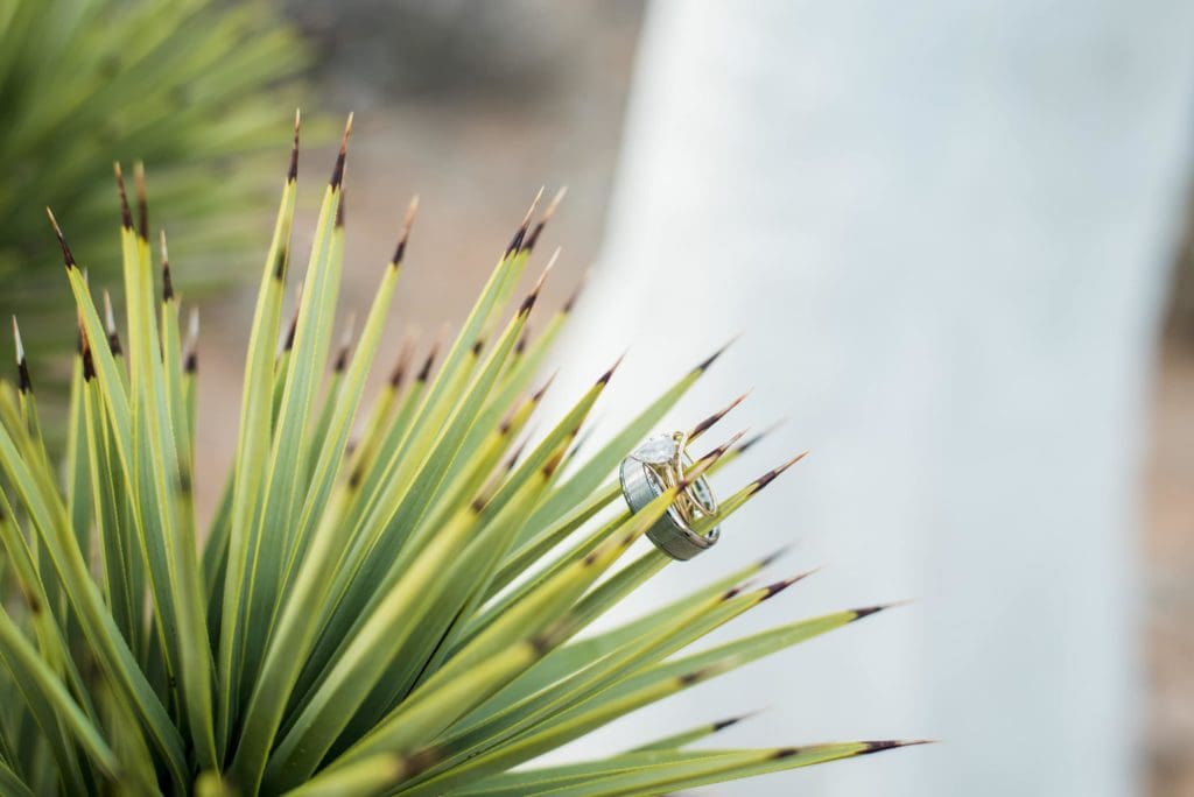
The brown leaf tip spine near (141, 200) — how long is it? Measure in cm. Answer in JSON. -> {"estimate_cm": 1.3}
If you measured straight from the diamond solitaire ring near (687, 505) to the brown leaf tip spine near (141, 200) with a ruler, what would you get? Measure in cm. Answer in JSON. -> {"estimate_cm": 10.2}
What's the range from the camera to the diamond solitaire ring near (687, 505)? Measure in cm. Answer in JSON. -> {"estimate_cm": 28.0}
